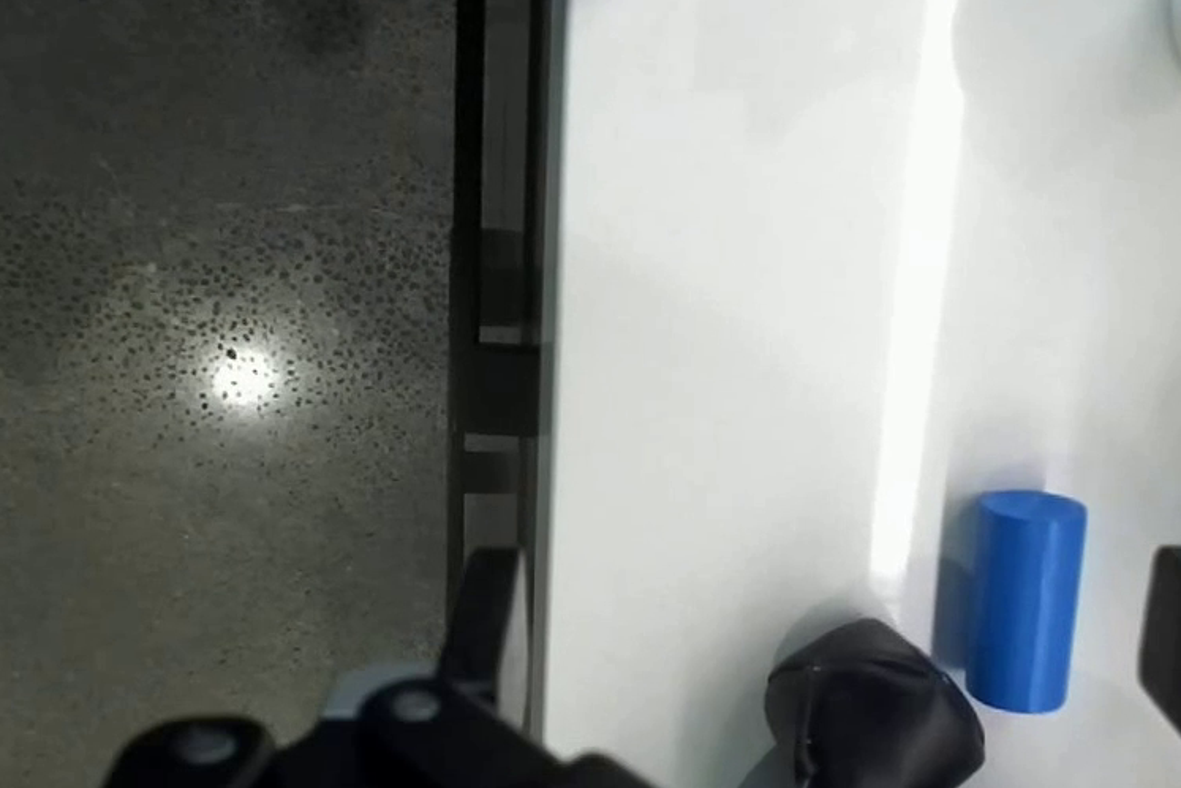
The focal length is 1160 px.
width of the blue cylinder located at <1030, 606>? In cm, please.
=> 3.1
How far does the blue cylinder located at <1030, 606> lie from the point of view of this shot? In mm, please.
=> 349
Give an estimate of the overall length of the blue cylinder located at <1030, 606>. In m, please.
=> 0.069
